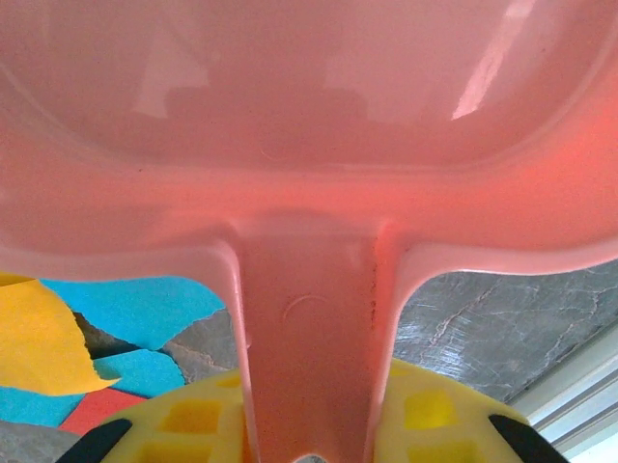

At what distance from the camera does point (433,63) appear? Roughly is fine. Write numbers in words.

Three inches

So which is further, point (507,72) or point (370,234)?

Point (507,72)

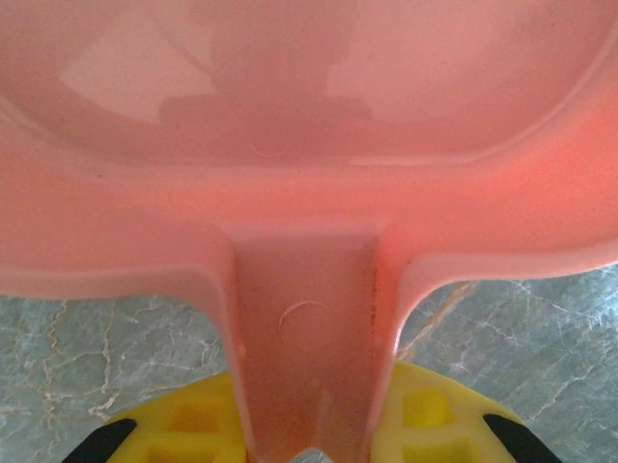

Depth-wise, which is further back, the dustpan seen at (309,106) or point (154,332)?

Point (154,332)

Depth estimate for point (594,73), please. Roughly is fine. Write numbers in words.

Three inches

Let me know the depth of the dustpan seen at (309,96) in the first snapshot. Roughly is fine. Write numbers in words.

Three inches

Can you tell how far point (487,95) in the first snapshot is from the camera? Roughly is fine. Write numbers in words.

Three inches

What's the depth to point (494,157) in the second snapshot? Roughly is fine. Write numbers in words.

Three inches

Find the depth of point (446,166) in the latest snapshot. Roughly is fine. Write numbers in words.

Three inches

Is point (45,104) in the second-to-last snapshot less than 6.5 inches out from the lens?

Yes

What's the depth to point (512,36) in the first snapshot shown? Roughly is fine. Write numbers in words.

Three inches

